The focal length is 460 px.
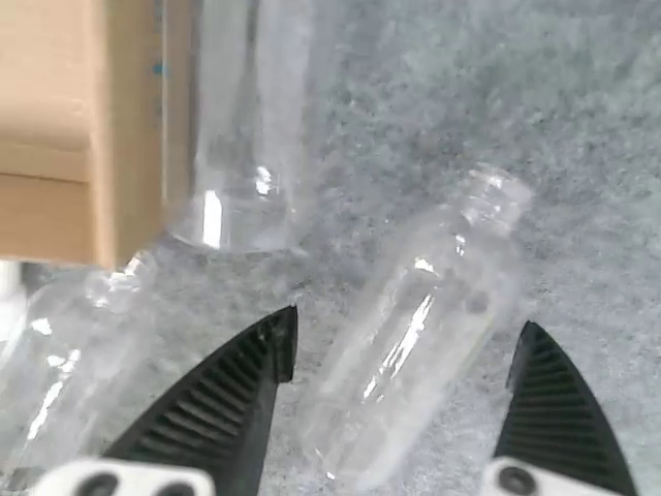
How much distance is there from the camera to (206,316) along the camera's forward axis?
18.0 cm

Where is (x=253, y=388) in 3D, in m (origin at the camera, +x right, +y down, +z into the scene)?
(-0.019, 0.030, 0.102)

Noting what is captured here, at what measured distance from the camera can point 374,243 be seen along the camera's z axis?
0.543ft

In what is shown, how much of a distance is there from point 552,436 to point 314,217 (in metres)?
0.100

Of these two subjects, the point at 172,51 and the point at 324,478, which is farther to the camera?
the point at 324,478

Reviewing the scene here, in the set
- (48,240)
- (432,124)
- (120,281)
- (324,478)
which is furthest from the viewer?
(324,478)

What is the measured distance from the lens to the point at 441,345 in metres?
0.183

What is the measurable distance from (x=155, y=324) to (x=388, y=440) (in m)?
0.111

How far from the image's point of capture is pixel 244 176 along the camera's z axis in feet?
0.511

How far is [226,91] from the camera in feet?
0.476

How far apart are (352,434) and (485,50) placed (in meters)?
0.160

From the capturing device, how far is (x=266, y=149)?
0.152 meters

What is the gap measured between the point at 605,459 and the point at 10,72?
0.185 metres

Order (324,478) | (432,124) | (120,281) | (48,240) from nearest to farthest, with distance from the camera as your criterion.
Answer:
(48,240) → (432,124) → (120,281) → (324,478)

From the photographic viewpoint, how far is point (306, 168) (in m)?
0.155

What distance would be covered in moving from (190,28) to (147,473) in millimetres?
120

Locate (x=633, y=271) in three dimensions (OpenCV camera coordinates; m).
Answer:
(0.105, 0.008, 0.168)

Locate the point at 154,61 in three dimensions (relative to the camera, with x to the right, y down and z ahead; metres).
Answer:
(-0.050, -0.050, 0.126)

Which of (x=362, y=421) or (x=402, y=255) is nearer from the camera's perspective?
(x=402, y=255)

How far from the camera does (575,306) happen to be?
0.571ft

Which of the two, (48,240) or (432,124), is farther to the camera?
(432,124)

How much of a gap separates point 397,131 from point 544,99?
0.046 meters

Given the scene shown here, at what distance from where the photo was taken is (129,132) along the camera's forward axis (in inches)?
4.38
